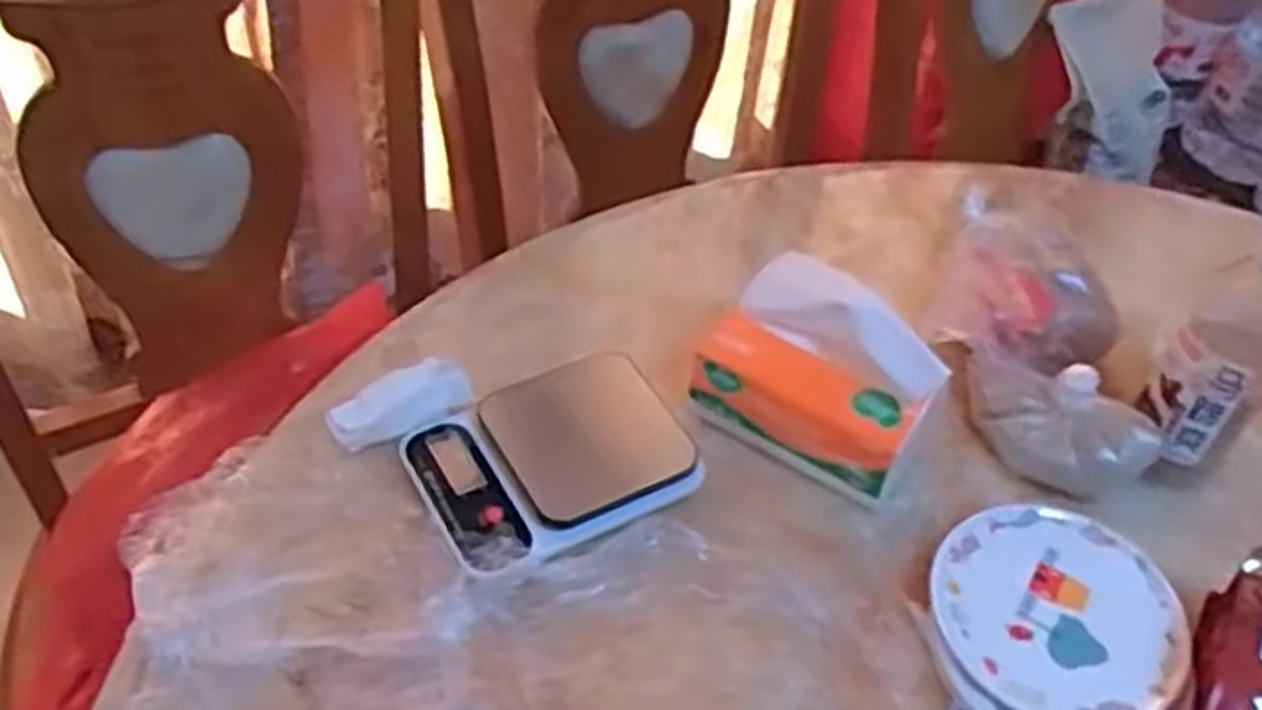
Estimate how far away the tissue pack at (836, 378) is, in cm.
79.7
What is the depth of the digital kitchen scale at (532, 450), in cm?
78.6
